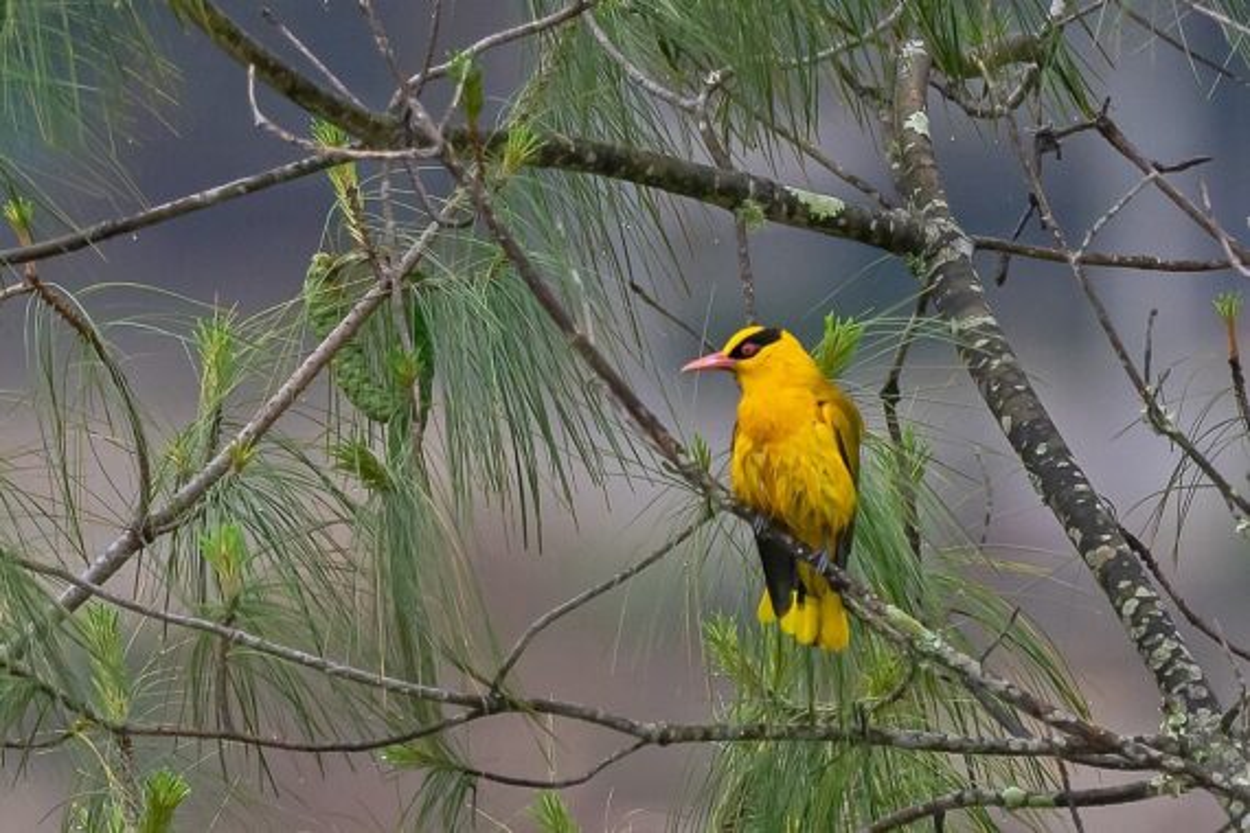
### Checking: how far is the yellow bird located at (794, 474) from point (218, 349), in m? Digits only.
0.361

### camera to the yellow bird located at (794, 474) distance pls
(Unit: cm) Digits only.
191.6

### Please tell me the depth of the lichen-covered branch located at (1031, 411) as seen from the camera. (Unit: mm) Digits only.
1953

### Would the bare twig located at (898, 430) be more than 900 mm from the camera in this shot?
Yes

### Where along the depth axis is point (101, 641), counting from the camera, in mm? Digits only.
1831

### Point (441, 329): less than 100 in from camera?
Yes

